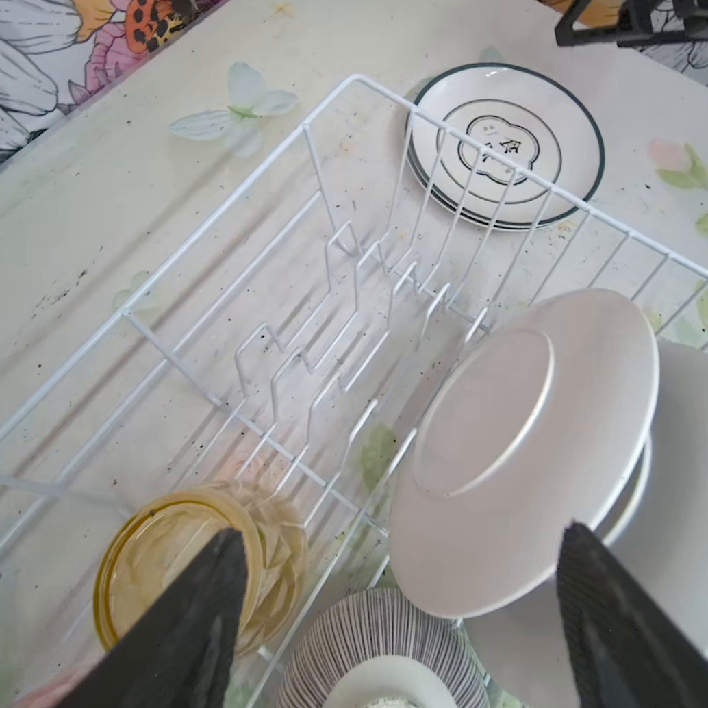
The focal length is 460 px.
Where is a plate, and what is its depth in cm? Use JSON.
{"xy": [533, 431], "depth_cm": 19.8}
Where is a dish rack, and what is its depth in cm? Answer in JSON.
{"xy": [286, 343], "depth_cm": 34.6}
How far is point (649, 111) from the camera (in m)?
0.481
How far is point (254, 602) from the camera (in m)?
0.185
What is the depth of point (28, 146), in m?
0.417
